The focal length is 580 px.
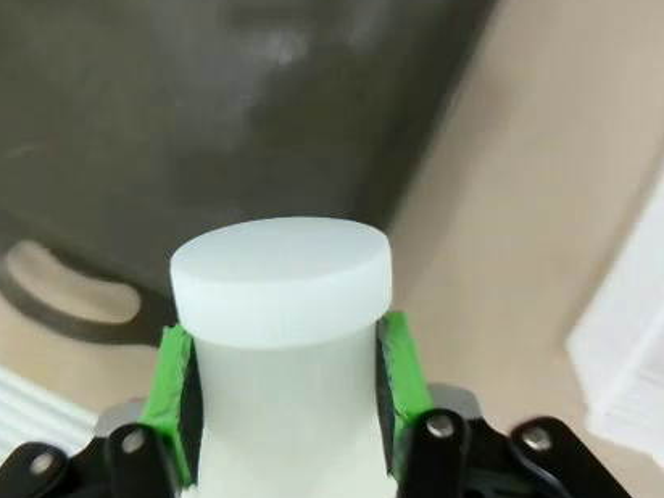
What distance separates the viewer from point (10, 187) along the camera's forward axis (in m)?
0.296

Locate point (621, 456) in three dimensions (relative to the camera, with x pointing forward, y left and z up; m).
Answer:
(0.365, -0.208, -0.148)

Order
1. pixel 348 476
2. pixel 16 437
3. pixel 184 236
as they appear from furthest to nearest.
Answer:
pixel 16 437 → pixel 184 236 → pixel 348 476

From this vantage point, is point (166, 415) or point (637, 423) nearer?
point (166, 415)

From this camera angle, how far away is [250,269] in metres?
0.127

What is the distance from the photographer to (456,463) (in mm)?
98

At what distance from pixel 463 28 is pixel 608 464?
310 mm

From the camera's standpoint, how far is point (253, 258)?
0.442 ft

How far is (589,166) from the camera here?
0.956 ft

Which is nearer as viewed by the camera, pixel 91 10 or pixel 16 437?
pixel 91 10

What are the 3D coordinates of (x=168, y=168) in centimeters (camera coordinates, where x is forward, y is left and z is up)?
(29.1, 8.4, 4.1)

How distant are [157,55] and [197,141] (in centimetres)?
4.8

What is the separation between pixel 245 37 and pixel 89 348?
8.26 inches

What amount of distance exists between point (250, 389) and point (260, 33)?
194 mm

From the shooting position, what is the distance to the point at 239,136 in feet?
0.934

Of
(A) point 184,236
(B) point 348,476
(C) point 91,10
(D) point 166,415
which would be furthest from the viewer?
(A) point 184,236

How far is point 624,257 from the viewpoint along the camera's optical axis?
0.998ft

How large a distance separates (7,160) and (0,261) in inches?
2.28

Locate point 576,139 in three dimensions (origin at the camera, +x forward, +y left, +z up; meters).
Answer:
(0.287, -0.130, 0.056)

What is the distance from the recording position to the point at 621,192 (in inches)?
11.61

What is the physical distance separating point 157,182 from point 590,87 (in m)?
0.233

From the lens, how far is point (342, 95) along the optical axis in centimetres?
27.6

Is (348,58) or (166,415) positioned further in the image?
(348,58)
